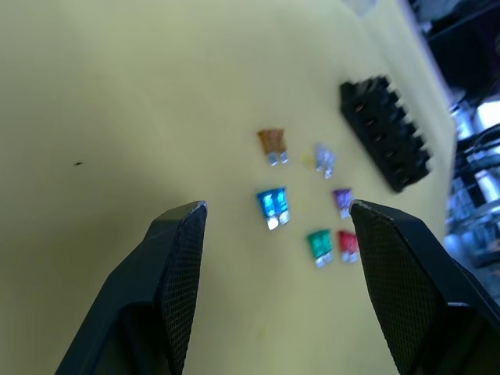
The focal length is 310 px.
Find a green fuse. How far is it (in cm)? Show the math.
Pixel: (320, 240)
Endpoints: (317, 231), (328, 262)
Size in the image = √((328 − 317)² + (262 − 231)²) = 33 px
True size ≈ 1.8 cm
Distance = focal length × true size / size in the image = 310 × 1.8 / 33 = 16.9 cm
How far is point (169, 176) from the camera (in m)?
0.112
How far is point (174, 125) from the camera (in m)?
0.122
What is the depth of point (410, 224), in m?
0.072
